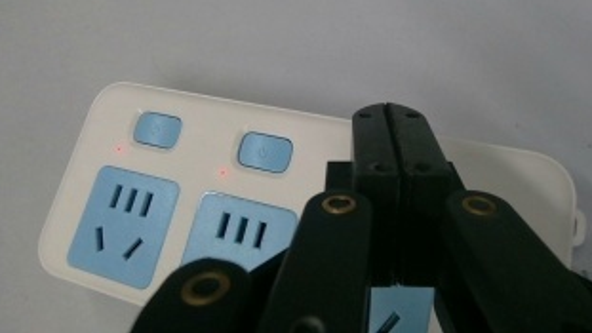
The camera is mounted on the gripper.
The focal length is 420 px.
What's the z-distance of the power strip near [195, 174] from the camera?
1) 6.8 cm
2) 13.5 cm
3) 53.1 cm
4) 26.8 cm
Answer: 2)
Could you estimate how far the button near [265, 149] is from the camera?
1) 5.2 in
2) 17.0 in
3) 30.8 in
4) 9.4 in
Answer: 1)
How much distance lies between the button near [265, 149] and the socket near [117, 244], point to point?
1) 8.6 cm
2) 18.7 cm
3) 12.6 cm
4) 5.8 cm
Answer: 4)
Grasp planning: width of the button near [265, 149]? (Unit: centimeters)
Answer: 1.0 cm
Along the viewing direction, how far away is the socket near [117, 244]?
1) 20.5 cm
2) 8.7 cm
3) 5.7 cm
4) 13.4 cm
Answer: 4)
